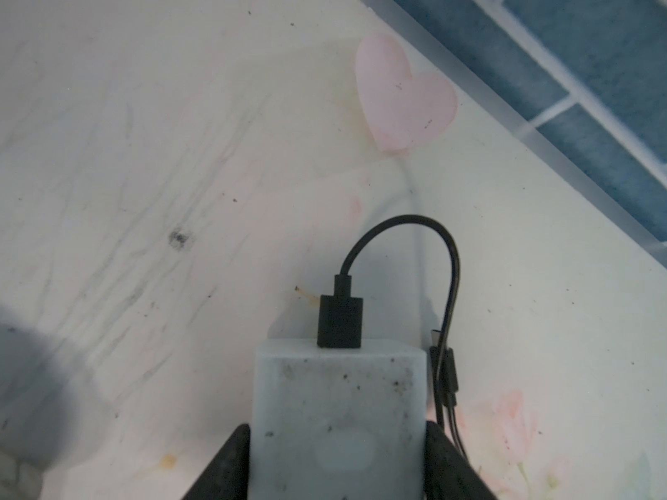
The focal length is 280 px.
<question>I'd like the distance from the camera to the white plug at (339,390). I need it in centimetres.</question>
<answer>7.5 centimetres</answer>
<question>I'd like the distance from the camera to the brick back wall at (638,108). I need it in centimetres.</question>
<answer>14.0 centimetres</answer>
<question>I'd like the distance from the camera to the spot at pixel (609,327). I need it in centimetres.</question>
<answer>14.6 centimetres</answer>
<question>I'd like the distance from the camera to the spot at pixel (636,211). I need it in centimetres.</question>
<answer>17.9 centimetres</answer>
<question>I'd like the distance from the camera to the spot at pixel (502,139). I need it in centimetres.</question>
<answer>14.5 centimetres</answer>
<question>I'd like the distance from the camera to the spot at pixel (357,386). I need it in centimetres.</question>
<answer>7.6 centimetres</answer>
